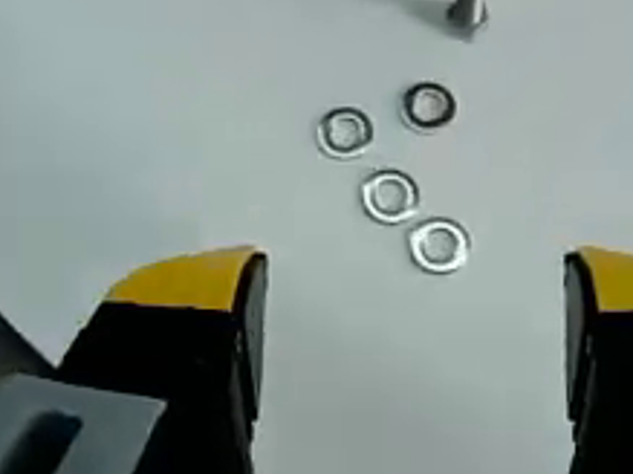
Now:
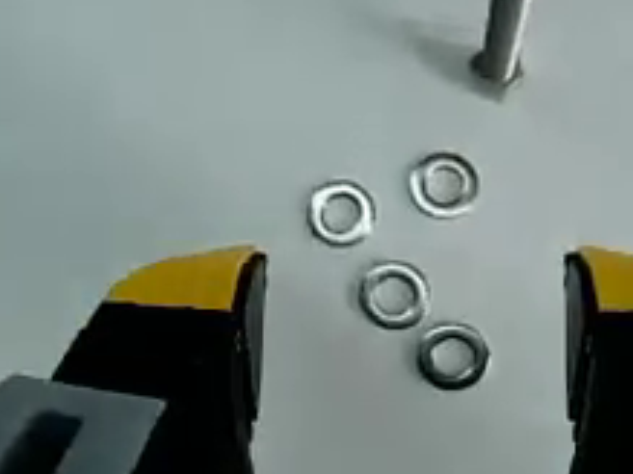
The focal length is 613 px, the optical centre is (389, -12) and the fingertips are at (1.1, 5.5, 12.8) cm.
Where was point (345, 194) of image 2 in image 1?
[347, 118]
